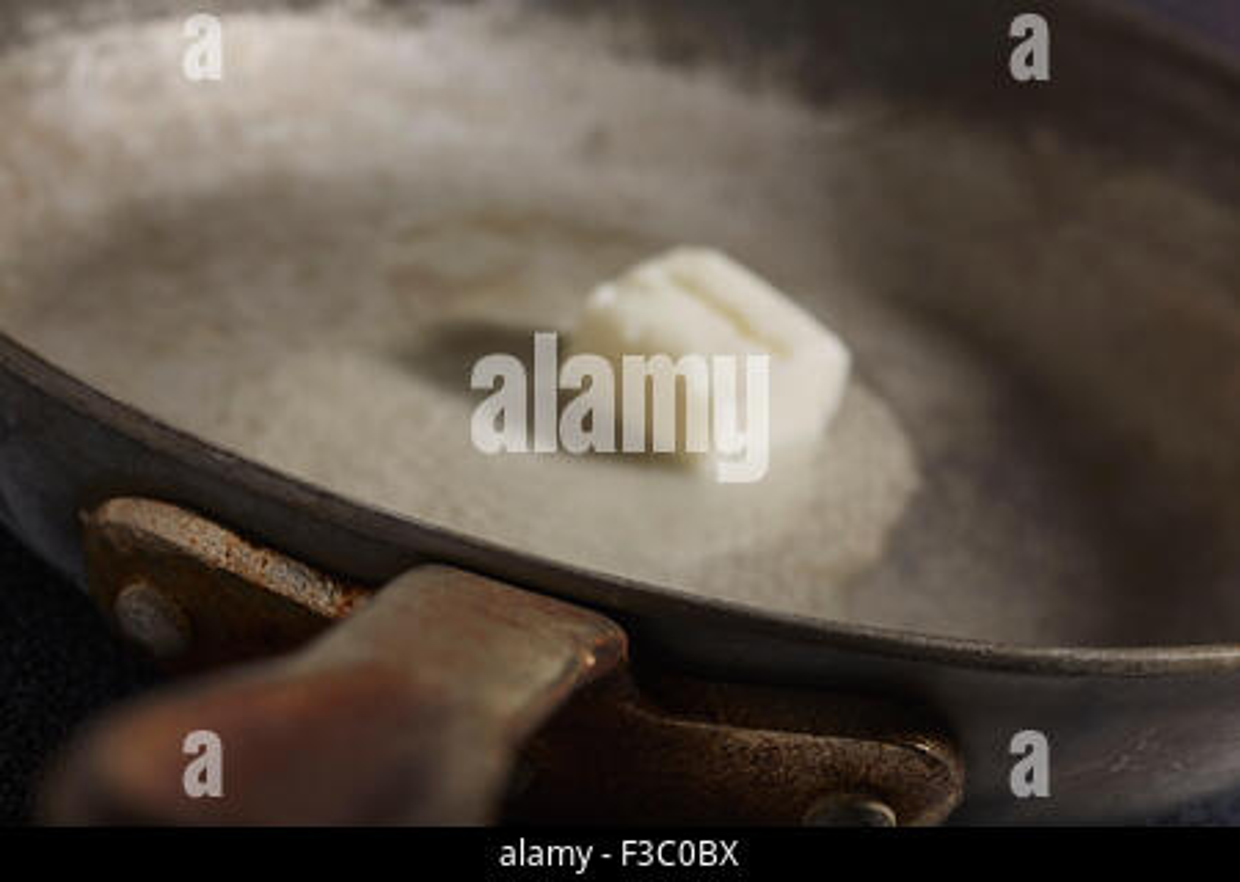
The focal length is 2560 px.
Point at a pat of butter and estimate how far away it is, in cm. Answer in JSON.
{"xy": [720, 329], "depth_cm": 34.9}
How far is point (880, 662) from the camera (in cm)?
24.9
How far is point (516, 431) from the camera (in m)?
0.342
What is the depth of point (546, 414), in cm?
34.6
